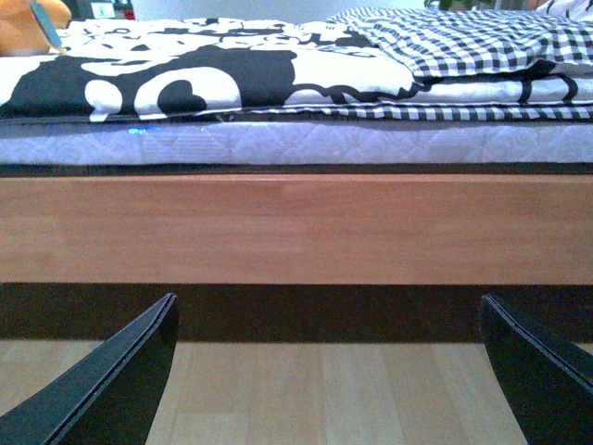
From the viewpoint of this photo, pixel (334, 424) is 60.8 centimetres away.
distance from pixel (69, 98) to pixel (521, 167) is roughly 55.8 centimetres
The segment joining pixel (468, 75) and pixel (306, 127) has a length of 21.3 centimetres.
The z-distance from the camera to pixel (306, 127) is 44.5 centimetres.
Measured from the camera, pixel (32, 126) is 44.2 centimetres away.
